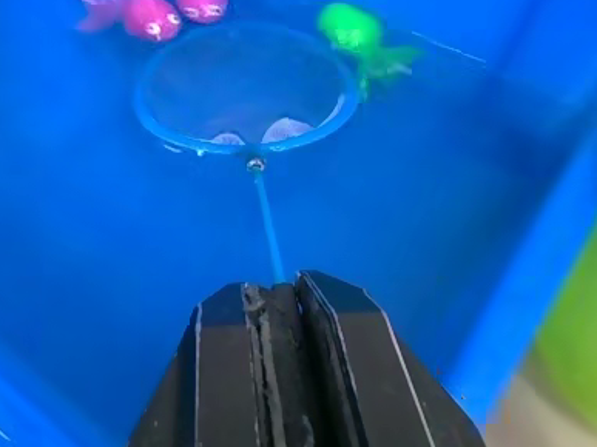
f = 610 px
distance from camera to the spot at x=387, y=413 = 62 mm.
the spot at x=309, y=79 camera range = 201 mm.
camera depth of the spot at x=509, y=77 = 215 mm.
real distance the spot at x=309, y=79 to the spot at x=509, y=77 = 70 mm.
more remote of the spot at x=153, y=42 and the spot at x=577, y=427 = The spot at x=153, y=42.
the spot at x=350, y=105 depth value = 192 mm.
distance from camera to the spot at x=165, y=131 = 185 mm.
